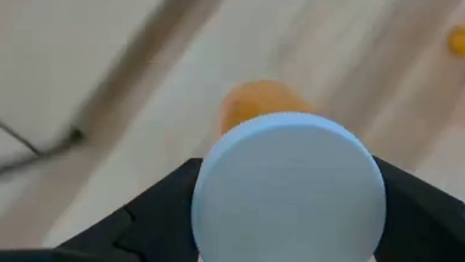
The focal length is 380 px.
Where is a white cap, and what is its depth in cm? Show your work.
Location: (289, 196)
Opposite edges: (192, 208), (385, 208)
Apparent span = 385 - 192 = 193 px
Physical span ≈ 4.4 cm
Distance = focal length · physical span / apparent span = 380 · 4.4 / 193 = 8.7 cm
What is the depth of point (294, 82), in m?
0.254
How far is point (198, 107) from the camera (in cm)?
24.8
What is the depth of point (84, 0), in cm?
19.7
